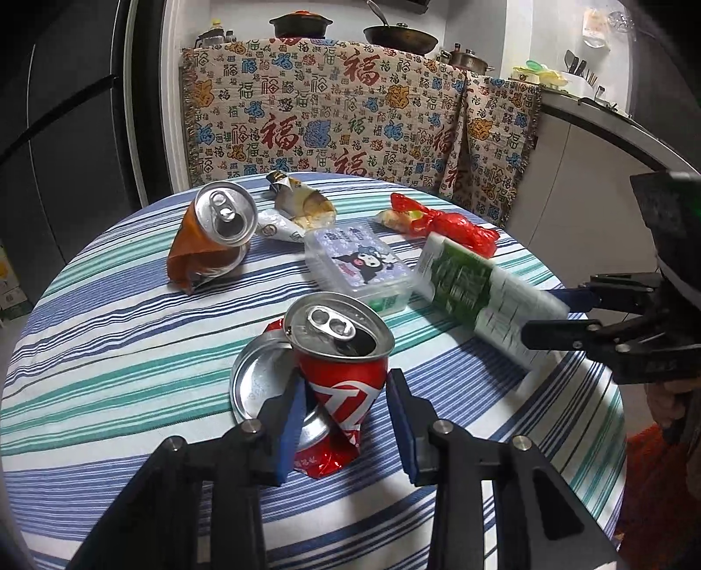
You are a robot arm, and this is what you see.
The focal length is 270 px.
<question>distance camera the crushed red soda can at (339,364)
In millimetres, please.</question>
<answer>about 106 millimetres</answer>
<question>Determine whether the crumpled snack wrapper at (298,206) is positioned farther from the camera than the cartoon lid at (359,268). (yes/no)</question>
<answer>yes</answer>
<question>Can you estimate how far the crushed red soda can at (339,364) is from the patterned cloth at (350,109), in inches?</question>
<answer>about 33 inches</answer>
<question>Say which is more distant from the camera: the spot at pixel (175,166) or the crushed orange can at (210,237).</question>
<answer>the spot at pixel (175,166)</answer>
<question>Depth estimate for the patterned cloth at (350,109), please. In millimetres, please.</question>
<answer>about 677 millimetres</answer>
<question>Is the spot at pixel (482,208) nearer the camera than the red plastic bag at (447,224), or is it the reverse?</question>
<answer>the red plastic bag at (447,224)</answer>
